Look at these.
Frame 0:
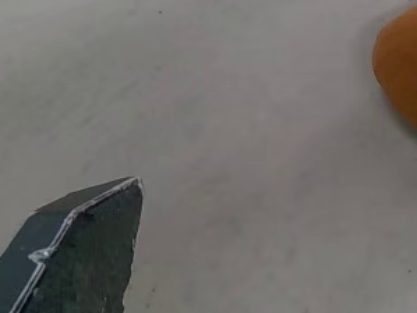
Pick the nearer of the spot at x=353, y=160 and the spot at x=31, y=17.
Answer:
spot at x=353, y=160
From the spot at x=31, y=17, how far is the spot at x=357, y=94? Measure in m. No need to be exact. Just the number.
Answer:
0.15
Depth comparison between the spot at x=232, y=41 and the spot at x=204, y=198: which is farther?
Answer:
spot at x=232, y=41
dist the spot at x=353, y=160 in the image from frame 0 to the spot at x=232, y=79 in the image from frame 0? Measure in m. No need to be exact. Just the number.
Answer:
0.06
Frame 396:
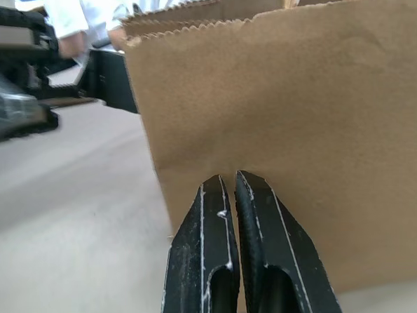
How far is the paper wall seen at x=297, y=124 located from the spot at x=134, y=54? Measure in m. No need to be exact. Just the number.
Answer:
0.06
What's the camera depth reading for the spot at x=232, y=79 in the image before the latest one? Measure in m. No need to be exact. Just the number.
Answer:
0.23
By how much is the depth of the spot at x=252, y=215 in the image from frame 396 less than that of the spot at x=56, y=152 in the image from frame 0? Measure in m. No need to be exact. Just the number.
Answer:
0.15
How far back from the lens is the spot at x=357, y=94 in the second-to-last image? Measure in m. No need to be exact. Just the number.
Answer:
0.22
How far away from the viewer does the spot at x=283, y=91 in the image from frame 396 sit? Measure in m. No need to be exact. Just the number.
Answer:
0.09
